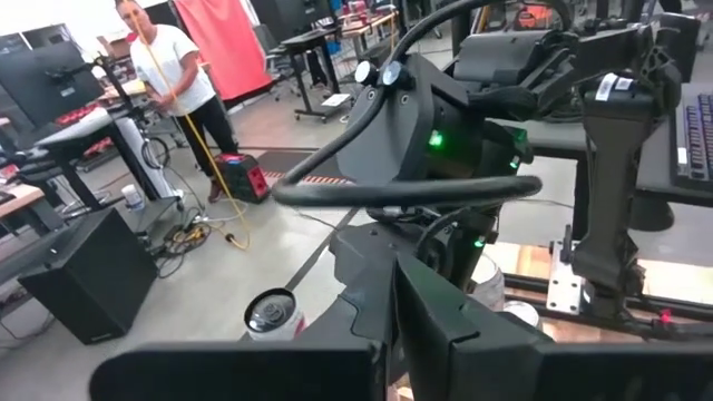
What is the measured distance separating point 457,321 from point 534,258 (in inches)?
30.17

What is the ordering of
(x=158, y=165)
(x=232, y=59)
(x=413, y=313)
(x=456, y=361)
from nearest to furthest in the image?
(x=456, y=361) < (x=413, y=313) < (x=158, y=165) < (x=232, y=59)

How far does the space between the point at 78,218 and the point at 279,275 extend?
4.318ft

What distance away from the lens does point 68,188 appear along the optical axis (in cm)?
317.0

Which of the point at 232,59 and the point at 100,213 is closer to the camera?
the point at 100,213

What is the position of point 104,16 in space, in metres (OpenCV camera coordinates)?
(-3.438, -2.526, 4.801)

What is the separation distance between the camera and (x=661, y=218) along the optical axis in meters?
1.815

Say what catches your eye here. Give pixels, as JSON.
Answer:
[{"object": "white shirt", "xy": [168, 67]}]

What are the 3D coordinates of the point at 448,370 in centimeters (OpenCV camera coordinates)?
(1.5, 2.8, 6.0)

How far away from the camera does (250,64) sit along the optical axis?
17.640 feet

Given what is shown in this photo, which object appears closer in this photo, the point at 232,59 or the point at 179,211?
the point at 179,211

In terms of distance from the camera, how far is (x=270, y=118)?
16.288 feet

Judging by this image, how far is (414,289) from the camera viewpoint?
7.9 cm

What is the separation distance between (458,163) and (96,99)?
3388 millimetres

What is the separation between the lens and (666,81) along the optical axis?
14.01 inches

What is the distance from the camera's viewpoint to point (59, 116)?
2.459 metres

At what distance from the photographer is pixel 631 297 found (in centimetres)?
60.5

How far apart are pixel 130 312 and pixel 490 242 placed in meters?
2.488
